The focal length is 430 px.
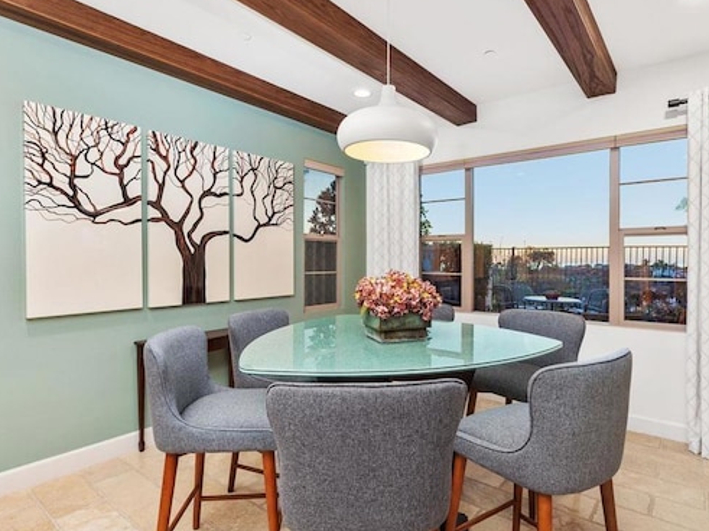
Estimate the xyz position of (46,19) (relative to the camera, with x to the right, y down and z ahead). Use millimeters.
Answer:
(-1653, -1332, 2460)

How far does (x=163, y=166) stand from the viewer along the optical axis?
3.11m

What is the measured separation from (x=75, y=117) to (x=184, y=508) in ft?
7.47

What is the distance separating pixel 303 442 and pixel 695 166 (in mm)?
3146

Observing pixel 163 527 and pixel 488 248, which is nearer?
pixel 163 527

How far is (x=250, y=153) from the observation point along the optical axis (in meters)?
3.71

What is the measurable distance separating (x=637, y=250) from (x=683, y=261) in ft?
1.02

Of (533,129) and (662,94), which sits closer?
(662,94)

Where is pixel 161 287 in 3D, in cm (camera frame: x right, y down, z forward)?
(-134, 16, 313)

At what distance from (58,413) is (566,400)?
2821mm

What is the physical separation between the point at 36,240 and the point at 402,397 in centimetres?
247

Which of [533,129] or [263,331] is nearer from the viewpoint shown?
[263,331]

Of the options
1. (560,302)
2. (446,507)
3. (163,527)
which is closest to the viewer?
(446,507)

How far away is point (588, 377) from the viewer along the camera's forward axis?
4.19 feet

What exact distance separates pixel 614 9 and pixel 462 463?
2631mm

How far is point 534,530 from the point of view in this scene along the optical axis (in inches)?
79.1

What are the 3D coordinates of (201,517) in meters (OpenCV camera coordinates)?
(-0.76, 1.26, 2.24)

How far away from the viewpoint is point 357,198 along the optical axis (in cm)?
475

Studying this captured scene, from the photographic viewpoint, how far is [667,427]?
3023 mm

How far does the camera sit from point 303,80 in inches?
138

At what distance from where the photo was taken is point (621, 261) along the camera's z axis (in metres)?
3.28

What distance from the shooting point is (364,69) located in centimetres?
291

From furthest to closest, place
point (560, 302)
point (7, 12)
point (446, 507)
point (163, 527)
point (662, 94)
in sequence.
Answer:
point (560, 302)
point (662, 94)
point (7, 12)
point (163, 527)
point (446, 507)
